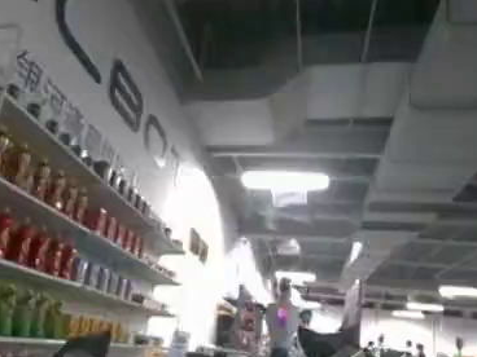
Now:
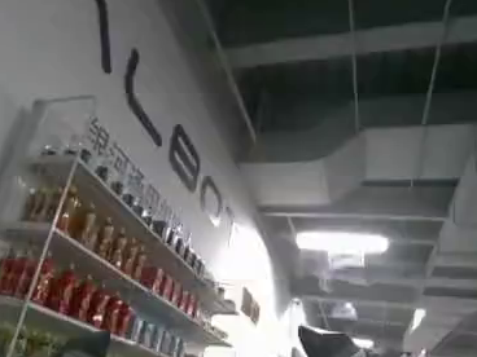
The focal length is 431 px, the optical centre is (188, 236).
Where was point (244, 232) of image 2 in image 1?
[190, 172]
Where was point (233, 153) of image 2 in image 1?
[178, 90]
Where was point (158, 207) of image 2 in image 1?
[100, 147]
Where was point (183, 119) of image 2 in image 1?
[122, 53]
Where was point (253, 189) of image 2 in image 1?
[199, 128]
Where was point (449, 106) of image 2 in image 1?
[387, 43]
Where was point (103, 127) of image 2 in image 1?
[34, 61]
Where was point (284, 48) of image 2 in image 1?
out of view
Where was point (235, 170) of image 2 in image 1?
[179, 108]
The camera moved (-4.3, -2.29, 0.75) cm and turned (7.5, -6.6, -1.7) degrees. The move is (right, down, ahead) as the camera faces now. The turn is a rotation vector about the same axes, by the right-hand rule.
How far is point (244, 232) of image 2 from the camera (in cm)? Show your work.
Same point in image 1: (190, 172)
Lens distortion: small
Corrected for the turn = (190, 172) rotated by (-7.5, 6.6, 1.7) degrees = (241, 229)
Disparity in x = 241 - 244 = -3 px, too small to triangulate
Depth by eye ≈ 534.5 cm
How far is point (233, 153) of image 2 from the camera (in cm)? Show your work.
Same point in image 1: (178, 90)
Lens distortion: small
Corrected for the turn = (178, 90) rotated by (-7.5, 6.6, 1.7) degrees = (231, 151)
Disparity in x = 231 - 233 = -2 px, too small to triangulate
Depth by eye ≈ 483.3 cm
